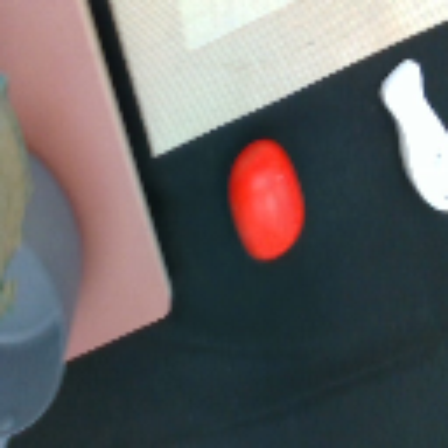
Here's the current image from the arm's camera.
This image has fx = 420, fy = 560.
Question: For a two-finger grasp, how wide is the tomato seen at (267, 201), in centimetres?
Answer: 5.2 cm.

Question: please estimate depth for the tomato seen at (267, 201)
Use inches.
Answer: 12.5 in.

